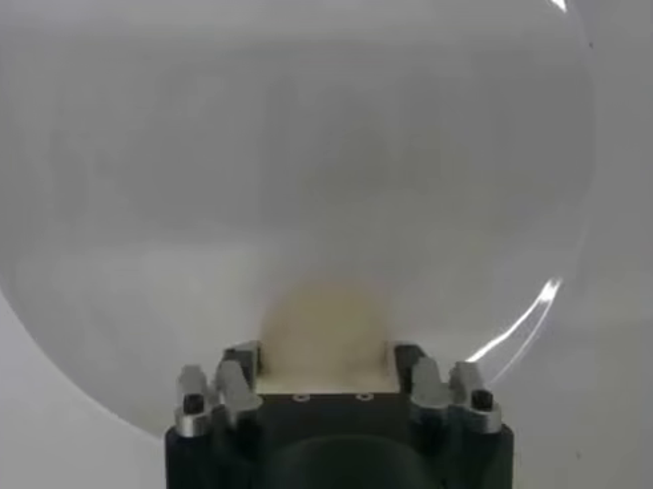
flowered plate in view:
No.
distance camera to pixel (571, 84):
25.2 centimeters.
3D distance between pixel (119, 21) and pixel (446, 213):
19.3 centimeters.
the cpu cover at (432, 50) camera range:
No cpu cover visible.
